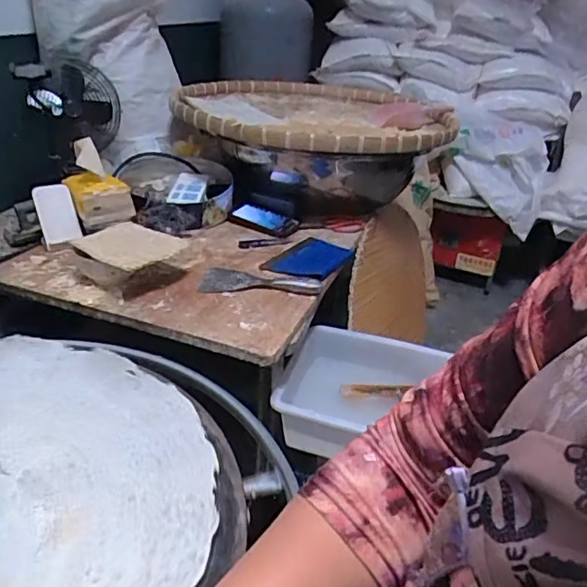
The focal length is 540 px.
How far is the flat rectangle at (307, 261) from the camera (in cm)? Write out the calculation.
Edge pixels: (260, 267), (354, 253)
True size ≈ 18.9 cm
Size in pixels = √((354 − 260)² + (267 − 253)²) = 95 px
Depth = focal length × true size / size in pixels = 540 × 18.9 / 95 = 107.4 cm
